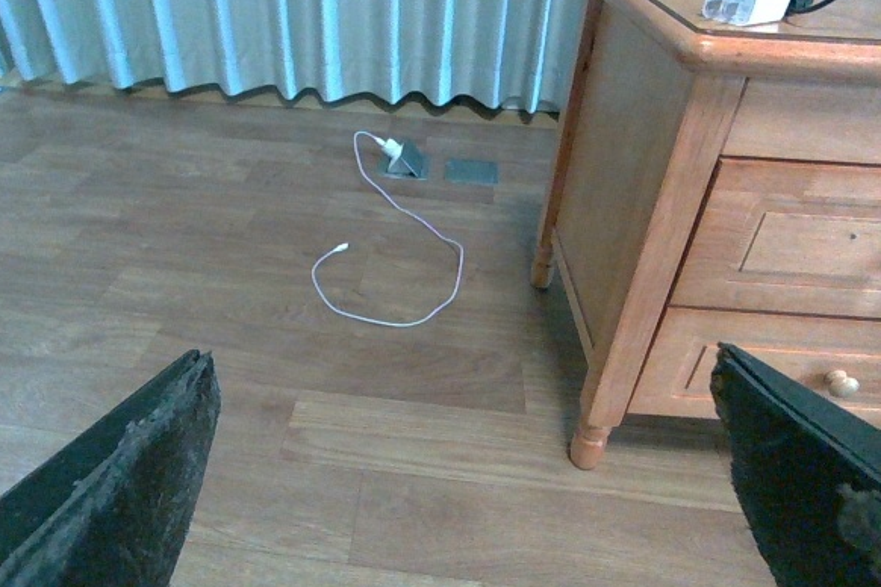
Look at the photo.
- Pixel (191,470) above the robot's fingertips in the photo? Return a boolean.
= False
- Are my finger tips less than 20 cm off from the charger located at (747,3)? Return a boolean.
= False
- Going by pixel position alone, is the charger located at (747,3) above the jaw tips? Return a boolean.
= True
